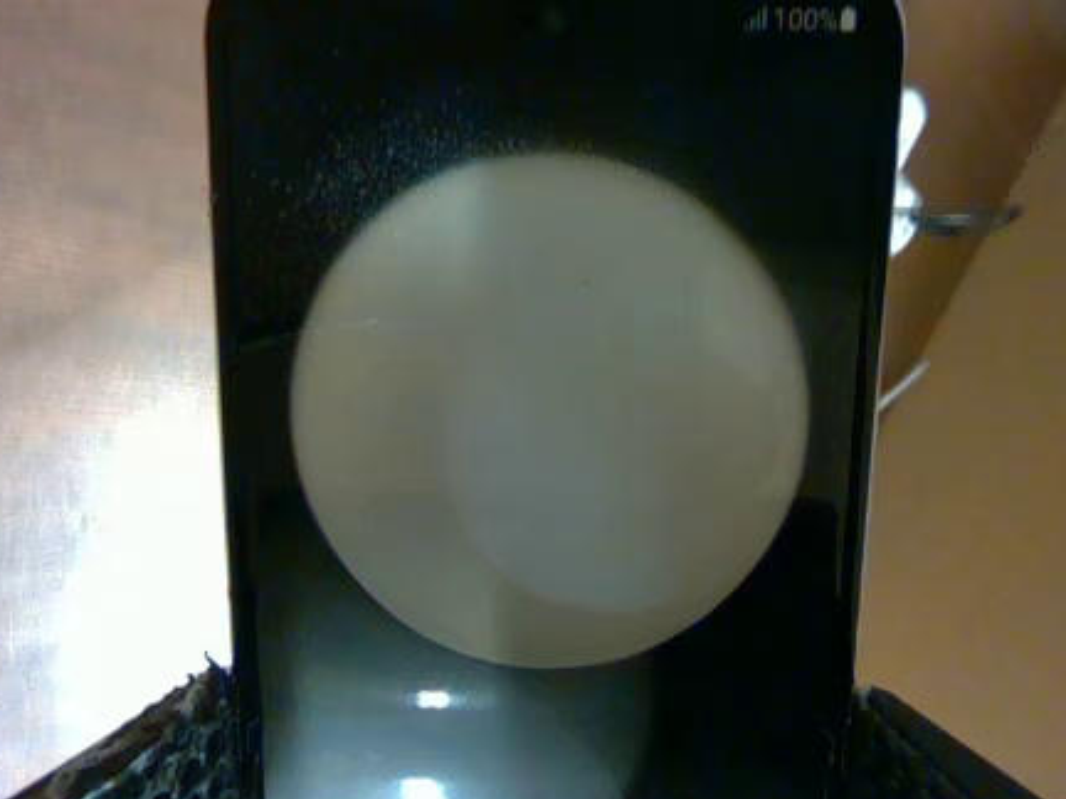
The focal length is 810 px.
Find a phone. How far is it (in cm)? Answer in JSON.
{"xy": [613, 159], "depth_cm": 8.5}
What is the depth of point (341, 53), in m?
0.08
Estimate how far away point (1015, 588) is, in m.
0.84
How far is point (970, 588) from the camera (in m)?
0.87
